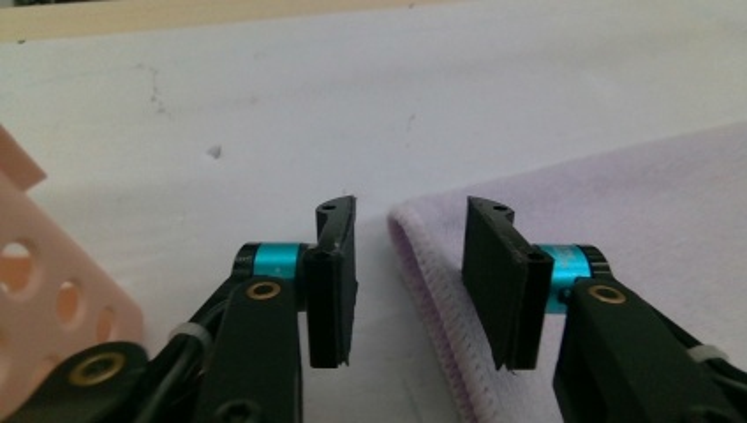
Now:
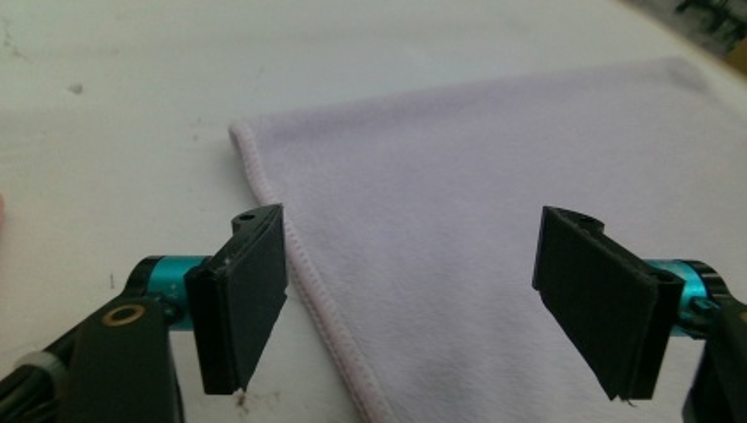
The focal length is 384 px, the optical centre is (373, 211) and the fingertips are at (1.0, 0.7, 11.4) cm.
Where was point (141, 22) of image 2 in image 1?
[280, 60]
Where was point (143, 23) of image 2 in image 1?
[282, 62]
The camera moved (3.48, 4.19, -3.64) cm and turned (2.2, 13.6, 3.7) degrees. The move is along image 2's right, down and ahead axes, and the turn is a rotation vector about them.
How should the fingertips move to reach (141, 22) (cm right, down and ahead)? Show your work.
Same point in image 1: (280, 60)
Lens distortion: small
Corrected for the turn = (280, 60) rotated by (-2.2, -13.6, -3.7) degrees = (168, 73)
Parallax in y = 73 - 22 = 51 px
Pixels from centre = 73 - 211 = -138 px
Depth = (focal length * move down - pixels from centre * move ahead) / parallax = (384 * 4.19 - (-138) * (-3.64)) / 51 = (1608.96 - 502.32) / 51 = 1106.64 / 51 = 21.7 cm
Right of the camera: about -13.2 cm
Down from the camera: about -10.8 cm
From the fingertips = (right, down, depth) - fingertips = (-13.2, -10.8, 21.7) - (1.0, 0.7, 11.4) = (-14.2, -11.5, 10.3) cm
Would closing now pinch that exact spot? no
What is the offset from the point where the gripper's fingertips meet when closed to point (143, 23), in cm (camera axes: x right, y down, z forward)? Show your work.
Same point in image 1: (282, 62)
Lens distortion: small
Corrected for the turn = (282, 62) rotated by (-2.2, -13.6, -3.7) degrees = (170, 75)
Parallax in y = 75 - 23 = 52 px
Pixels from centre = 75 - 211 = -136 px
Depth = (focal length * move down - pixels from centre * move ahead) / parallax = (384 * 4.19 - (-136) * (-3.64)) / 52 = (1608.96 - 495.04) / 52 = 1113.92 / 52 = 21.4 cm
Right of the camera: about -13.0 cm
Down from the camera: about -10.6 cm
From the fingertips = (right, down, depth) - fingertips = (-13.0, -10.6, 21.4) - (1.0, 0.7, 11.4) = (-14.0, -11.3, 10.0) cm
Would closing now pinch that exact spot? no
